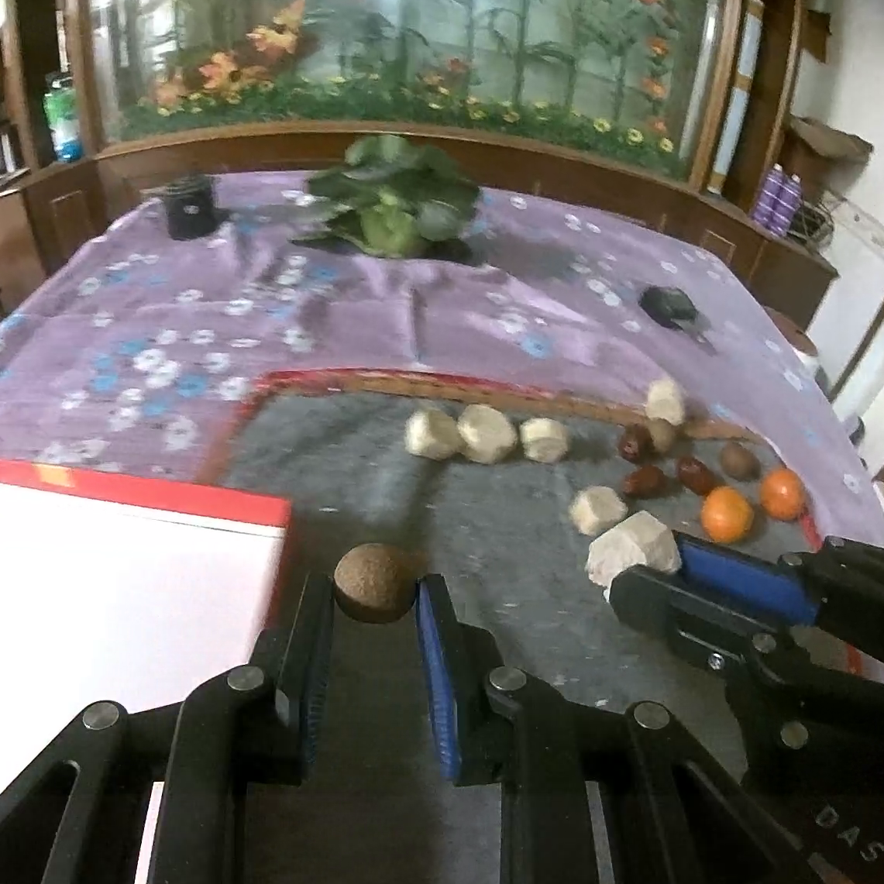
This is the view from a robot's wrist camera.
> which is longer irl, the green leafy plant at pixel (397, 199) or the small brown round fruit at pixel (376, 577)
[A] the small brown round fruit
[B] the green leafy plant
[B] the green leafy plant
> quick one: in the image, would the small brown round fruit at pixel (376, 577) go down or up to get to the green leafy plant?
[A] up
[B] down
[A] up
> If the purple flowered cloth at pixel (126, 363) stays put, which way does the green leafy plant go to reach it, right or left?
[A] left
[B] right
[A] left
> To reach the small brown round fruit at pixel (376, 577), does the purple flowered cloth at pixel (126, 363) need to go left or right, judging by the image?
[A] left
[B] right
[B] right
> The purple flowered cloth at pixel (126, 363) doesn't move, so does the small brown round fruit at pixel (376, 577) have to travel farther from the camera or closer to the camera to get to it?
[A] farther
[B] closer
[A] farther
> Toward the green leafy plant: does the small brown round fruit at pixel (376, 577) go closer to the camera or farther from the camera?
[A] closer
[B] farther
[B] farther
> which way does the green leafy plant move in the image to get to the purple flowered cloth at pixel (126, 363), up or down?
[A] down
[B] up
[A] down
